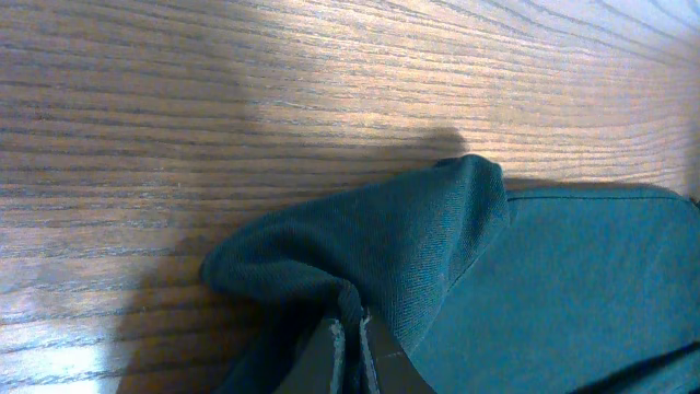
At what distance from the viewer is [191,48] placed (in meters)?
0.14

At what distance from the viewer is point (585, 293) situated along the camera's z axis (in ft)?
0.90

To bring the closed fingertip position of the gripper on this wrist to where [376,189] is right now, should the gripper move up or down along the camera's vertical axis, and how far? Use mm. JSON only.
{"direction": "up", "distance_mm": 37}

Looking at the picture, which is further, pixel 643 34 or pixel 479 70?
pixel 643 34

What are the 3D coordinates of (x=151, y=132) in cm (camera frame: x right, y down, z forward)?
(-7.9, -2.5, 13.9)

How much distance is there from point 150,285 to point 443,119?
17.1 centimetres

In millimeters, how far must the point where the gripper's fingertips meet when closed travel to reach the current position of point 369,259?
55

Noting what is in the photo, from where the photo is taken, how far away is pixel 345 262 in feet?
0.49

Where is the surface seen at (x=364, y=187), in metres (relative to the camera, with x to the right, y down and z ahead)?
(0.005, -0.005, 0.167)

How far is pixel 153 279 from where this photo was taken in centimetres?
14.0

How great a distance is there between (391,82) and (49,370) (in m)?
0.19

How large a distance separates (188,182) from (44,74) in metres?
0.06

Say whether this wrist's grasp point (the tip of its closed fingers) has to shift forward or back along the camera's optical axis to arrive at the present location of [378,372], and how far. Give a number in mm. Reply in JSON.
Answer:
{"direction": "back", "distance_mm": 34}

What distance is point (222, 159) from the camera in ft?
0.50

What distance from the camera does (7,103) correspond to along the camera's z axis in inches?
4.68

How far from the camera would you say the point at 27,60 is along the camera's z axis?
4.77 inches

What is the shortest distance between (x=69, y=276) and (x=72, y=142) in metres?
0.05

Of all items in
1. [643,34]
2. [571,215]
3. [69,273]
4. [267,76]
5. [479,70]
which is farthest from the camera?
[643,34]

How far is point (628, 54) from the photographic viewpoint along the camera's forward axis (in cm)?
30.9

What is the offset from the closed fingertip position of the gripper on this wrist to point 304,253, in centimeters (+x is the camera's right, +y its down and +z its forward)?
(-1.9, -1.0, 5.4)

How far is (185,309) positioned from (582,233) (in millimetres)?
276

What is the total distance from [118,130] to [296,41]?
0.09 m

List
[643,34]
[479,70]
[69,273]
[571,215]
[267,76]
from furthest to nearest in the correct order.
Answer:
[643,34]
[571,215]
[479,70]
[267,76]
[69,273]

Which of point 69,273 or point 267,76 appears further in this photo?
point 267,76

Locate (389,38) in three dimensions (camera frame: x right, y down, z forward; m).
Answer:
(0.020, -0.086, 0.191)

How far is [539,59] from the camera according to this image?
25.2 cm
